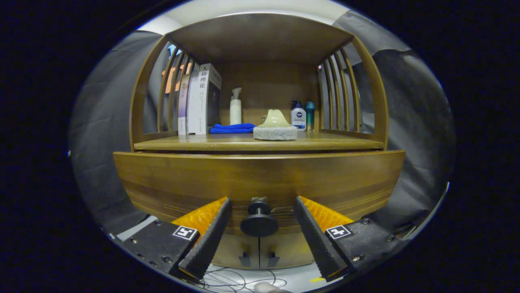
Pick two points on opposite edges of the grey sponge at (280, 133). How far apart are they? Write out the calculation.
Physical size: about 6.7 cm
Opposite edges: (253, 133), (296, 133)
Size in the image = 296 - 253 = 43 px
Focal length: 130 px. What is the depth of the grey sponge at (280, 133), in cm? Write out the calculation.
Distance = focal length * physical size / size in the image = 130 * 6.7 / 43 = 20.3 cm
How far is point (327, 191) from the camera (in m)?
0.156
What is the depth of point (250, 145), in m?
0.171
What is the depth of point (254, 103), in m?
0.497
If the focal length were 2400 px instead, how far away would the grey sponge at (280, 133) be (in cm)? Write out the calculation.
Distance = focal length * physical size / size in the image = 2400 * 6.7 / 43 = 374.0 cm
